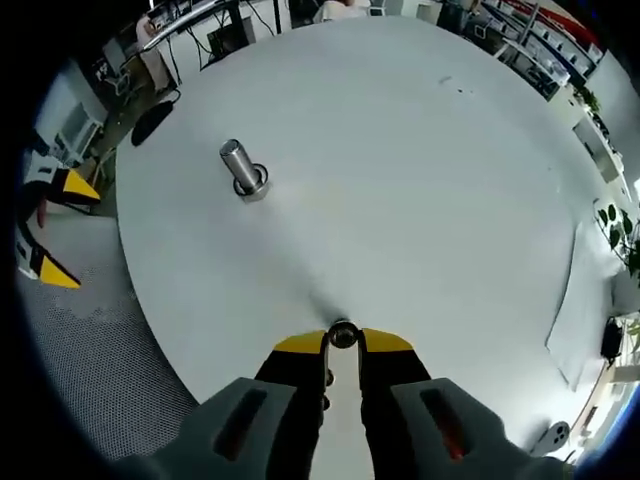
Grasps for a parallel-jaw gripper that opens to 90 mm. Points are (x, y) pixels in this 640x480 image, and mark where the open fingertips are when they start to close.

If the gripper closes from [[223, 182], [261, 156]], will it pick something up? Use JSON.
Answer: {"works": true}

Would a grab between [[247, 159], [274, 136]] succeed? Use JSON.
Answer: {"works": false, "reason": "finger_hits_object"}

